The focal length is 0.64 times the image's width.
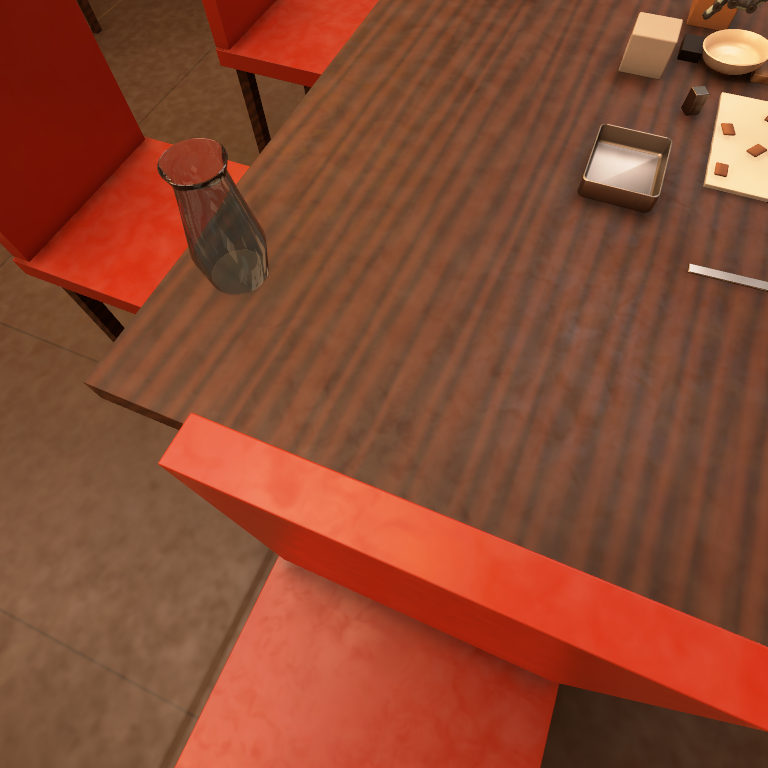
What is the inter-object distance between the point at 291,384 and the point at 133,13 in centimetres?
296.0

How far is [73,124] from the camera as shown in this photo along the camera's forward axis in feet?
3.78

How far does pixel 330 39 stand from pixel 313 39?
53 millimetres

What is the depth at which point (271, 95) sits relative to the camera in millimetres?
2260

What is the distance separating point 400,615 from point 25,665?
105.6cm

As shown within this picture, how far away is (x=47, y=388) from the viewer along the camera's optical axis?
62.77 inches

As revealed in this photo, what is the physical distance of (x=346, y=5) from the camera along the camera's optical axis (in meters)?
1.64

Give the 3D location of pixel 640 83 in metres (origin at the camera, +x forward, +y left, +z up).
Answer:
(0.967, -0.493, 0.577)

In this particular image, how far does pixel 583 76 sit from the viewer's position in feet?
3.22

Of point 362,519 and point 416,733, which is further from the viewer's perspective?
point 416,733

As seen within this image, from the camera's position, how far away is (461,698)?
749 mm

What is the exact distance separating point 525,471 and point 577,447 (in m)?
0.07

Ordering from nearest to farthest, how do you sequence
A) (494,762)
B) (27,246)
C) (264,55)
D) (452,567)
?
(452,567), (494,762), (27,246), (264,55)

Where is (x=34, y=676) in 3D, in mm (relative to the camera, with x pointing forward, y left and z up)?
(1225, 851, -712)

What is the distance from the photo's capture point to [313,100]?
968 millimetres

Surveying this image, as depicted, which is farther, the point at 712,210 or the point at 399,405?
the point at 712,210

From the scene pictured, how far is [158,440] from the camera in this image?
1503 millimetres

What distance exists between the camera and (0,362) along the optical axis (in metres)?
1.64

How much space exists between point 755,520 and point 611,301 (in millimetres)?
332

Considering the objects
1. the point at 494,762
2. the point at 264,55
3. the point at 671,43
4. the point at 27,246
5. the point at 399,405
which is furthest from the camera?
the point at 264,55

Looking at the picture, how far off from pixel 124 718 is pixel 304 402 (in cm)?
104.4

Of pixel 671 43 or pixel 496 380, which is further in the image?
pixel 671 43

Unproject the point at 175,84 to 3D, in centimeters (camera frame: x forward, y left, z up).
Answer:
(231.6, 96.0, 137.8)
